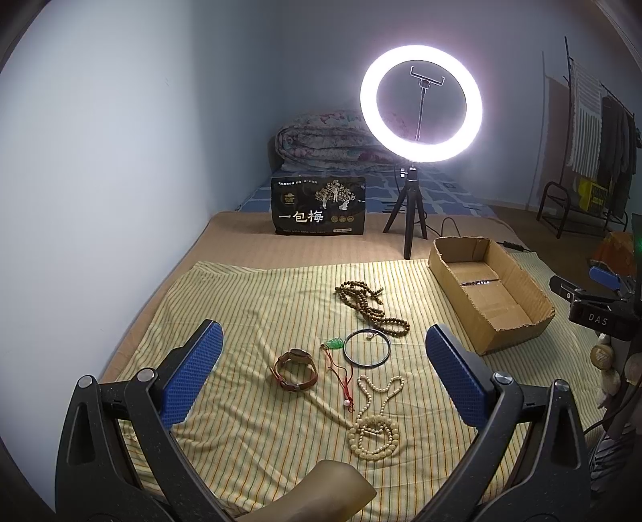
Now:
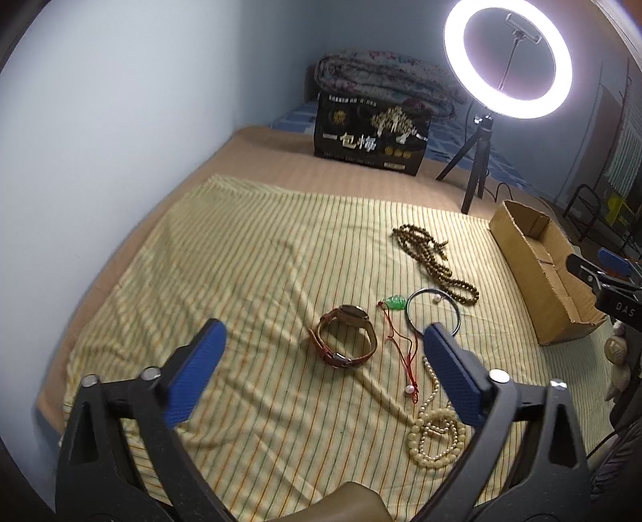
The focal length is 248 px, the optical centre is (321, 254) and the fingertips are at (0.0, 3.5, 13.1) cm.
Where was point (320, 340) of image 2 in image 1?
[277, 374]
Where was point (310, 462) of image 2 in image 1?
[277, 456]
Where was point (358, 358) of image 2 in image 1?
[302, 383]
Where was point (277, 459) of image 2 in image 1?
[254, 454]
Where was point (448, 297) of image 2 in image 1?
[380, 333]
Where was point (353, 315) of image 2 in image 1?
[299, 355]
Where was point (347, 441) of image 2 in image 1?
[302, 440]
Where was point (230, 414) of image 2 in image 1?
[222, 426]
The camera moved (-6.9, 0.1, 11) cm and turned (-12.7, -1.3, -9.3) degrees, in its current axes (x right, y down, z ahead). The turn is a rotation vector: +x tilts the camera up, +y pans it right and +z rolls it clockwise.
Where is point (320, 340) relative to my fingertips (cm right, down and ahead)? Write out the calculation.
Match in image 1: (277, 374)
Lens distortion: too large to triangulate
Estimated depth ≈ 21.3 cm
Right of the camera ≈ -0.1 cm
Down from the camera ≈ 7.8 cm
From the fingertips = (right, down, depth) - fingertips = (-0.1, 7.8, 21.3) - (0.0, 3.5, 13.1) = (-0.1, 4.3, 8.2) cm
Would closing now pinch that exact spot? no
